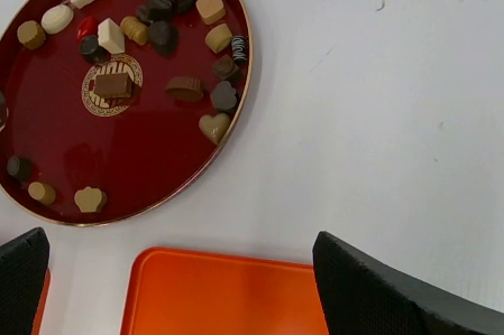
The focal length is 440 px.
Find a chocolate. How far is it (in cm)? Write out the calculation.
Pixel: (161, 34)
Edge pixels: (151, 25), (174, 48)
Span in the image = √((174 - 151)² + (48 - 25)²) = 33 px
Actual span ≈ 3.1 cm
Distance = focal length × actual span / span in the image = 440 × 3.1 / 33 = 41.3 cm
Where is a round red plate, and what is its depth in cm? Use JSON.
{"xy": [141, 151], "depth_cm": 41.6}
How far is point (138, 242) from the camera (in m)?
0.40
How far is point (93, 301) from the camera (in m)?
0.40
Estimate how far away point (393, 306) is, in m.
0.09
